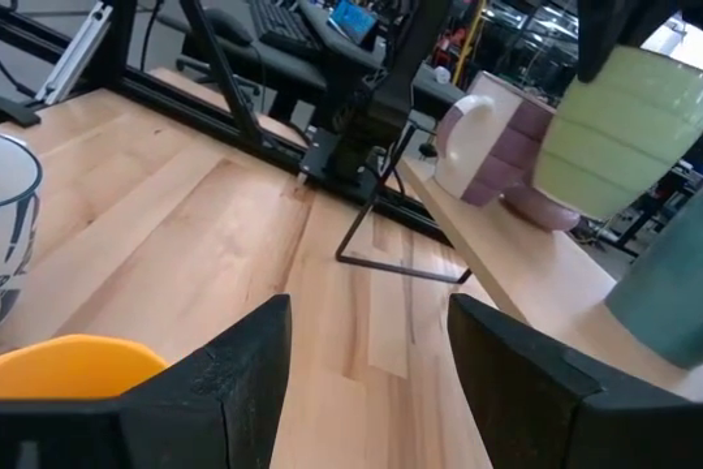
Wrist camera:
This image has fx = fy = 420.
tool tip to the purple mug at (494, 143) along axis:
26.0 centimetres
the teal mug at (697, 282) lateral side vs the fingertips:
Right
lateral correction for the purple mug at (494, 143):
Right
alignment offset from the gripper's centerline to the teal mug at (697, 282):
Right by 24.6 centimetres; down by 7.8 centimetres
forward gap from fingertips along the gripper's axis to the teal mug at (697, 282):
16.9 centimetres
